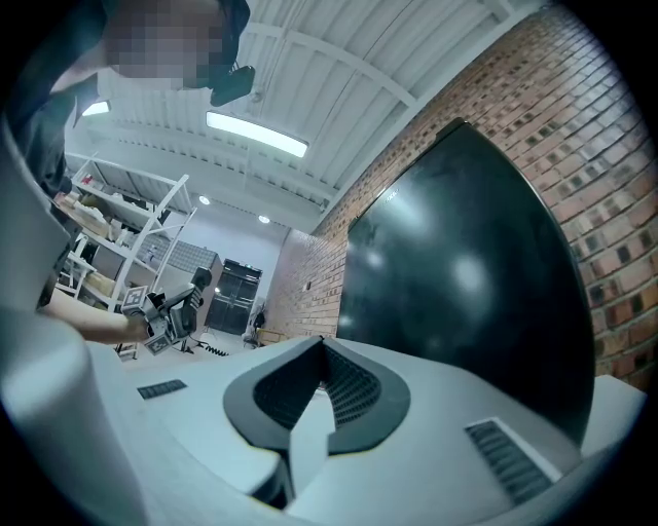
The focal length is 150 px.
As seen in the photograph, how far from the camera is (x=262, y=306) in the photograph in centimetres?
483.6

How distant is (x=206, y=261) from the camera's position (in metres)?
2.355

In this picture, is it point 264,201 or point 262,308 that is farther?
point 262,308

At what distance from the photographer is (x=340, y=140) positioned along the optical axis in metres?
1.599

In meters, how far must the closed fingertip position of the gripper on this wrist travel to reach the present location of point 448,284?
0.154

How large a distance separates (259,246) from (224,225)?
4.921 feet

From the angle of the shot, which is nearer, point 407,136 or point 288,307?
point 407,136

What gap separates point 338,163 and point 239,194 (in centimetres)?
156.0

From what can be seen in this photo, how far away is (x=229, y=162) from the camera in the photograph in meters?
2.002

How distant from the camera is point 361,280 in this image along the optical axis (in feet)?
1.077

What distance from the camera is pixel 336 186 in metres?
2.245

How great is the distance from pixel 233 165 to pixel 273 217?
1.089 meters

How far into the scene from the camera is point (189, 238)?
4358 millimetres

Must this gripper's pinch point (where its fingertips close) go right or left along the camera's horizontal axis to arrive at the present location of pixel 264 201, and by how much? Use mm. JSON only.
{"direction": "left", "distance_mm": 921}

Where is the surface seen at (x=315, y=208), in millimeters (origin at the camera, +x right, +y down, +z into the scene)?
(-171, -917, 2556)

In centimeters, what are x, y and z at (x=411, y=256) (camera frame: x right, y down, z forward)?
(12.8, -0.8, 21.3)

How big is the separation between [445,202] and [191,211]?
2446 millimetres

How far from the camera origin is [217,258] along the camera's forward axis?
2.597m

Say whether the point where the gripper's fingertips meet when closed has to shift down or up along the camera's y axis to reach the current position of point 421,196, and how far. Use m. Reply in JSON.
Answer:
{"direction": "up", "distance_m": 0.161}

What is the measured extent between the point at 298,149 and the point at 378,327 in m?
1.772

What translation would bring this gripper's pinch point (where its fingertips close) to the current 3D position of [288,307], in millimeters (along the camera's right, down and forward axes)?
(-596, 700, 2354)

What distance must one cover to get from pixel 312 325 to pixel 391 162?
1.599 meters

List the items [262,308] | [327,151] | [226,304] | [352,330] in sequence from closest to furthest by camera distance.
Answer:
[352,330]
[327,151]
[262,308]
[226,304]

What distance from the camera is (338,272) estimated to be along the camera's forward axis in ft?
4.310

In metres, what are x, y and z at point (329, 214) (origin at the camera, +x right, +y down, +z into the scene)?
(0.060, -0.665, 2.108)

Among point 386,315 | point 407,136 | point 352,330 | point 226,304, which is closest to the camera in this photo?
point 386,315

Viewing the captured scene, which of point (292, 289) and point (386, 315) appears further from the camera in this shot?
point (292, 289)
